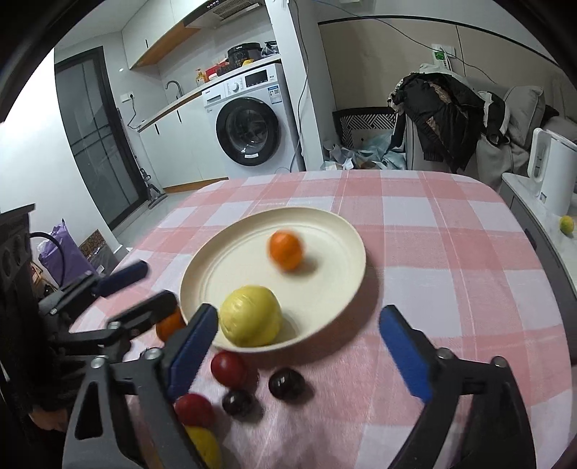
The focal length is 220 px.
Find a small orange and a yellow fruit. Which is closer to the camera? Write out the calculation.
Small orange: at (286, 250), depth ≈ 21.9 cm
Yellow fruit: at (251, 316), depth ≈ 15.3 cm
Comparison: 15.3 < 21.9
Answer: yellow fruit
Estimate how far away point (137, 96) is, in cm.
156.3
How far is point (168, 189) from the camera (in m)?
2.217
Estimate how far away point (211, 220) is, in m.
0.380
